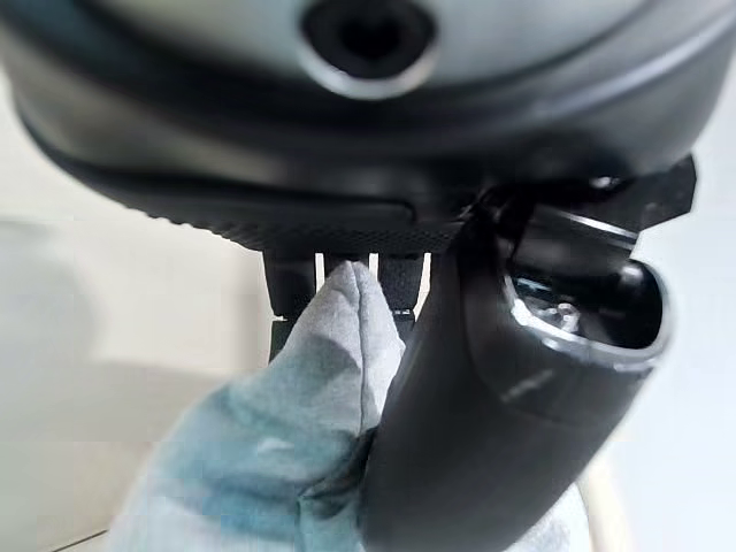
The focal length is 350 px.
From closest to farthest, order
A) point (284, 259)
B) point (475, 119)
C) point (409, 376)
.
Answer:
point (475, 119) → point (409, 376) → point (284, 259)

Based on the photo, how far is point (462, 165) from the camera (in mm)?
54

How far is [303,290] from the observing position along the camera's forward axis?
12.5 cm

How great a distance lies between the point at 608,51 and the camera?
42 mm

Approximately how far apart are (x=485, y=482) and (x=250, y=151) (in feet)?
0.233

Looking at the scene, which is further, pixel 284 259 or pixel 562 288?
pixel 284 259

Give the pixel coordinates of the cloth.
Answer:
(309, 426)

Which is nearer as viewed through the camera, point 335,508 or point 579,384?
point 579,384

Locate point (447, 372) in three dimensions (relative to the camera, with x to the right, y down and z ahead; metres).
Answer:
(0.011, 0.015, 0.063)

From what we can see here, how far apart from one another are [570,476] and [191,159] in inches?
3.39

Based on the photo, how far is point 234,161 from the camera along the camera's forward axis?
0.184ft

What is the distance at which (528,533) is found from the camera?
0.074 metres

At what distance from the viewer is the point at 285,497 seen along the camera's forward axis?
0.267 feet

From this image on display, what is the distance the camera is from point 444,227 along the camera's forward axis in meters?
0.074

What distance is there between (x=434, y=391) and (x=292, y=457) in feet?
0.129

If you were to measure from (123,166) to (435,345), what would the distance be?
61 mm

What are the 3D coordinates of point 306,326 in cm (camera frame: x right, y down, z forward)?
(-2.0, 0.9, 8.8)

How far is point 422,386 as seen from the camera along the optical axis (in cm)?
6.9
